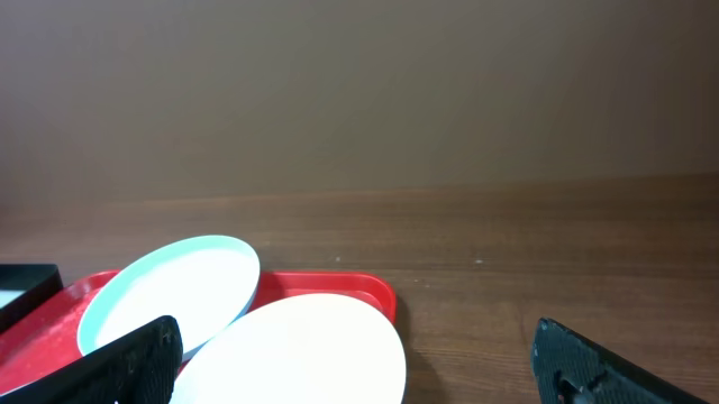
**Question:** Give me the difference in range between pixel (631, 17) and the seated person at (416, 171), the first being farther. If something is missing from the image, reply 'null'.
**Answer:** null

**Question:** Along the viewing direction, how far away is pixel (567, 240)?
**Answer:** 427 mm

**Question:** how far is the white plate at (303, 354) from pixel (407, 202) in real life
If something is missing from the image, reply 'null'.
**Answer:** 315 mm

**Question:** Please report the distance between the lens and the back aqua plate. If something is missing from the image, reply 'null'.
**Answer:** 419 mm

